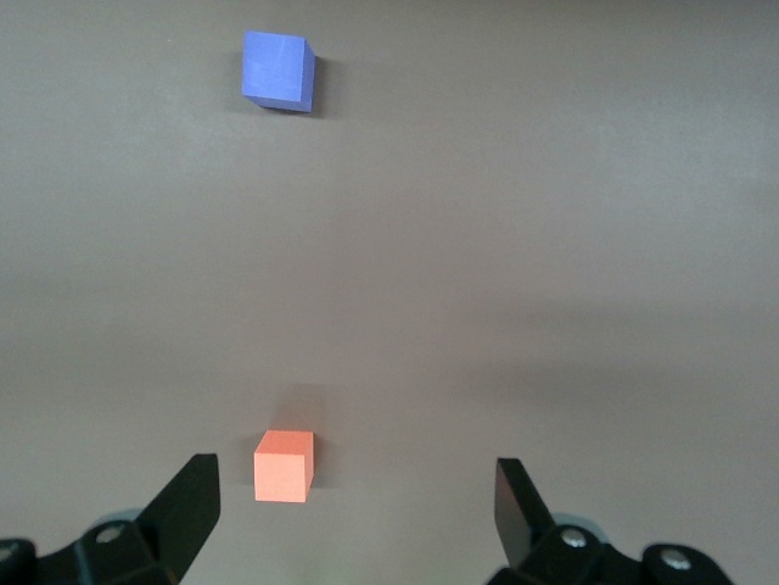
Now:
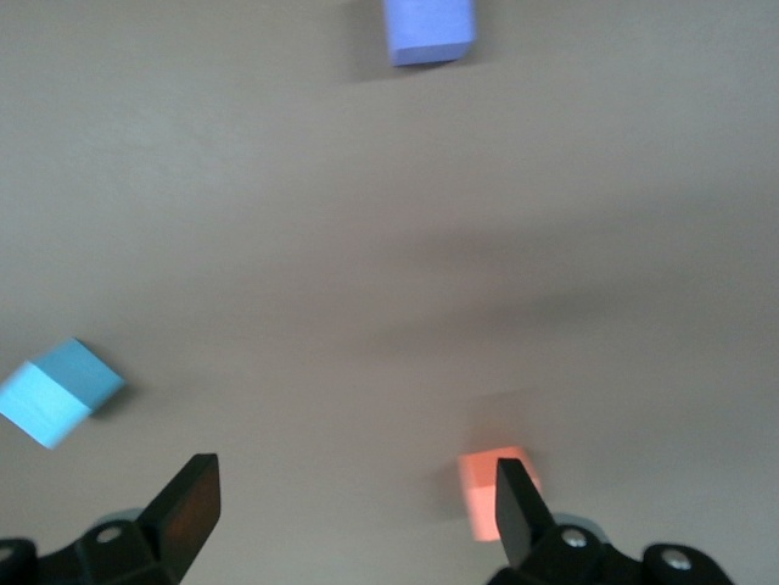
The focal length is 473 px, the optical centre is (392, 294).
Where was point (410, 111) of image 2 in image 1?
[266, 143]
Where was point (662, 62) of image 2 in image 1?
[468, 151]
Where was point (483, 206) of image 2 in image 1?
[312, 228]
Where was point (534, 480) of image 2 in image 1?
[321, 465]
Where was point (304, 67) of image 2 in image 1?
[191, 92]
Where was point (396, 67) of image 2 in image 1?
[259, 107]
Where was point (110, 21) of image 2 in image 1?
[49, 23]
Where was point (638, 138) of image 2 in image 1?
[442, 204]
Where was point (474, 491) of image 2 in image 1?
[254, 455]
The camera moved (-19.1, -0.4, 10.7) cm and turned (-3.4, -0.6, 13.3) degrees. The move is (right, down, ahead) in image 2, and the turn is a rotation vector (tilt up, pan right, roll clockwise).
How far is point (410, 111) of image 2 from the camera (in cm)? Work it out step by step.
In image 1: (266, 143)
Lens distortion: small
Corrected for the turn = (266, 143) rotated by (3.4, 0.6, -13.3) degrees = (234, 146)
Disparity in x = 234 - 410 = -176 px
Pixels from centre = 234 - 392 = -158 px
Depth = (focal length × move right - pixels from centre × move ahead) / disparity = (473 × (-19.1) - (-158) × 10.7) / (-176) = (-9034.3 - (-1690.6)) / (-176) = -7343.7 / (-176) = 41.7 cm
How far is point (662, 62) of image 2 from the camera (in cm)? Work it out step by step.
In image 1: (468, 151)
Lens distortion: small
Corrected for the turn = (468, 151) rotated by (3.4, 0.6, -13.3) degrees = (436, 105)
Disparity in x = 436 - 662 = -226 px
Pixels from centre = 436 - 392 = 44 px
Depth = (focal length × move right - pixels from centre × move ahead) / disparity = (473 × (-19.1) - 44 × 10.7) / (-226) = (-9034.3 - 470.8) / (-226) = -9505.1 / (-226) = 42.1 cm
